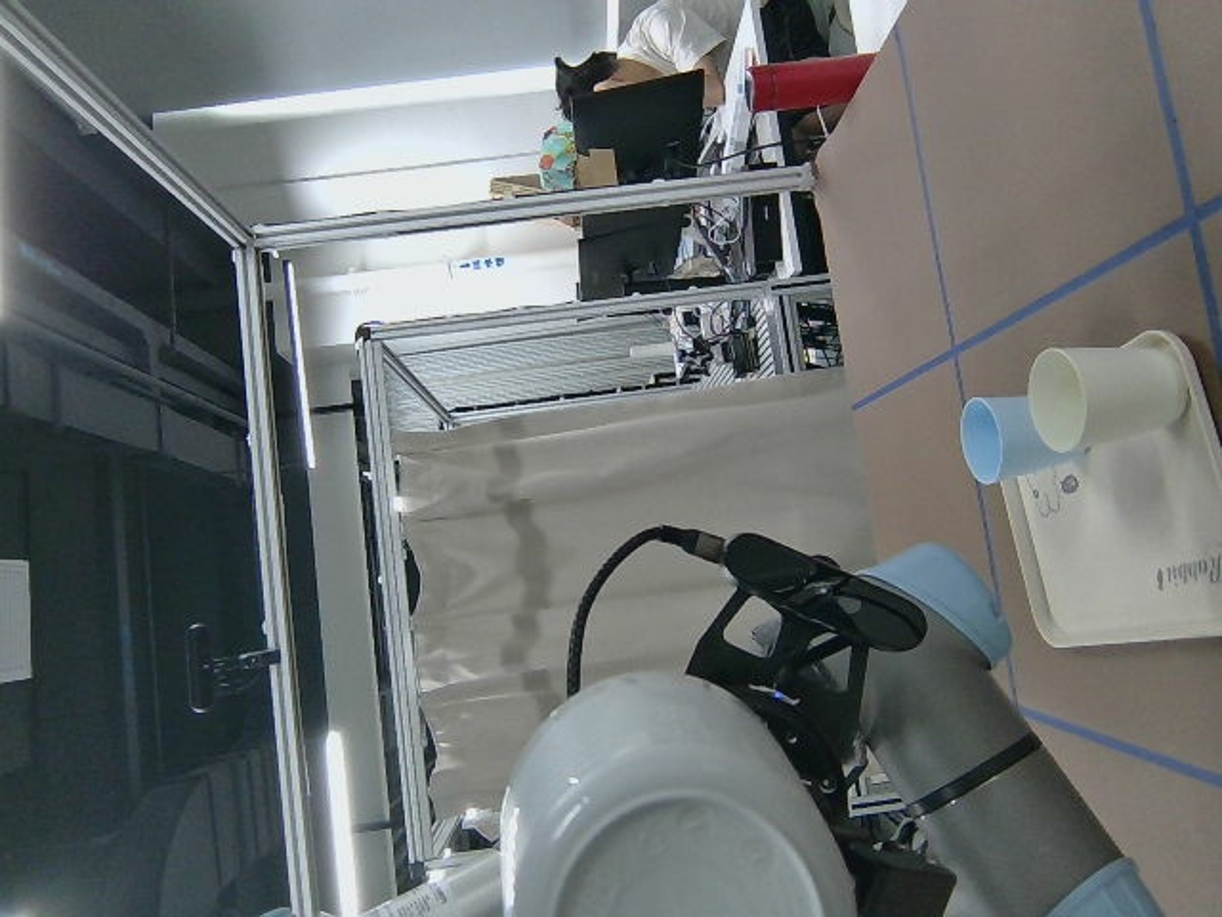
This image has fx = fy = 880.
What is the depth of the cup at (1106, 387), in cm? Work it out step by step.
Physical span ~ 6.6 cm
Edges: (1106, 349), (1108, 440)
Span in pixels = sqrt((1108 - 1106)**2 + (440 - 349)**2) = 91 px
Depth = focal length * physical span / span in pixels = 880 * 6.6 / 91 = 63.8 cm
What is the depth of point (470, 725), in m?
1.916
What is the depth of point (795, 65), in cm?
127.7
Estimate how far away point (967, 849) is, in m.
0.413
